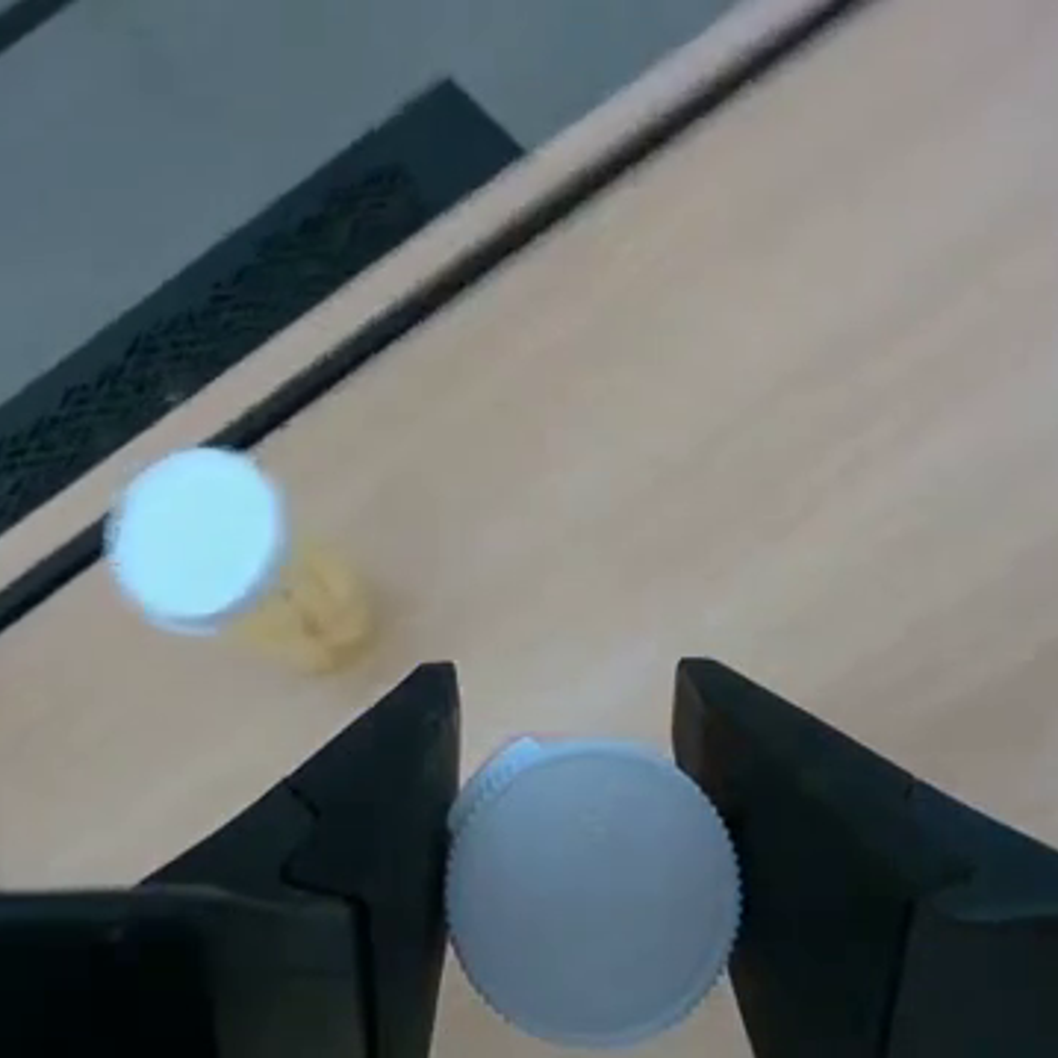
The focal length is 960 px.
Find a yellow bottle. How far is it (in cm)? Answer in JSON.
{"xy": [216, 573], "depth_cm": 13.6}
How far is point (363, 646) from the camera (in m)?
0.192
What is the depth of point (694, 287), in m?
0.205
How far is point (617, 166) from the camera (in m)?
0.241
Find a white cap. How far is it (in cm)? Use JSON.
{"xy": [590, 894], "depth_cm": 7.9}
